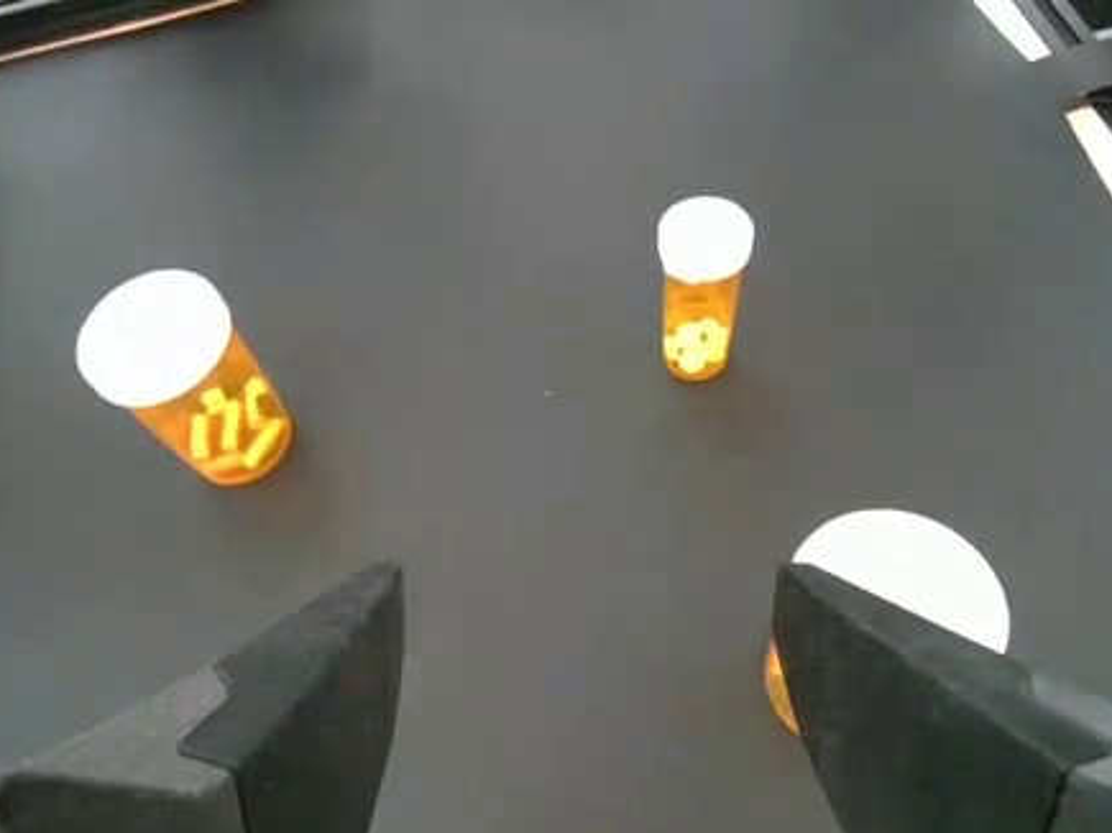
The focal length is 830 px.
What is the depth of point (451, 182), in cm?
34.5
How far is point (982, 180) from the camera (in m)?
0.30
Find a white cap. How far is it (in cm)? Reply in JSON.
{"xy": [154, 336], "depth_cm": 24.4}
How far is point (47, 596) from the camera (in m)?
0.28
